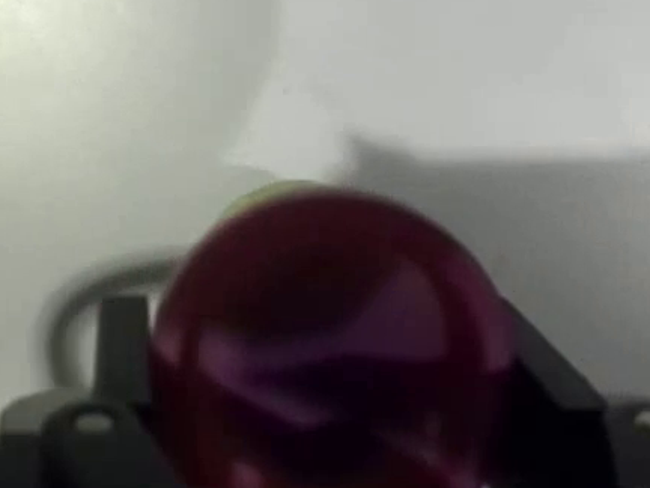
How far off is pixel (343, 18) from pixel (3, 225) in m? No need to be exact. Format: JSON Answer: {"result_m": 0.08}
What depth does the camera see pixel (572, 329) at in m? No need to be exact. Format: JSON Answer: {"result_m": 0.23}
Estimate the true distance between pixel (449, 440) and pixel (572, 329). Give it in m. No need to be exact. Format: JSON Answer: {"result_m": 0.08}
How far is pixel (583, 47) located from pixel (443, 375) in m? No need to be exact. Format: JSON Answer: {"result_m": 0.09}
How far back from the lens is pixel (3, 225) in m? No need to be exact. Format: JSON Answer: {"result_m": 0.22}
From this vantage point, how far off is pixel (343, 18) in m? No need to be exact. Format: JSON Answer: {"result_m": 0.22}
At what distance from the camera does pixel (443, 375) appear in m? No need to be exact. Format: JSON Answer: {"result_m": 0.16}
